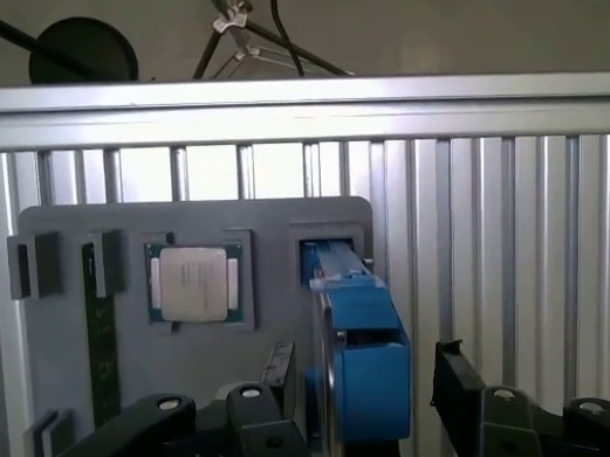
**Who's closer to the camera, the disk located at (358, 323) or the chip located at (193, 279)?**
the disk

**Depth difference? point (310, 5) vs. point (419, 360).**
77.0 cm

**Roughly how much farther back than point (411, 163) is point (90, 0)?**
77.6 cm

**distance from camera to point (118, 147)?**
28.4 cm

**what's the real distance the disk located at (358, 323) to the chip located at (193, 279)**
15.6 cm

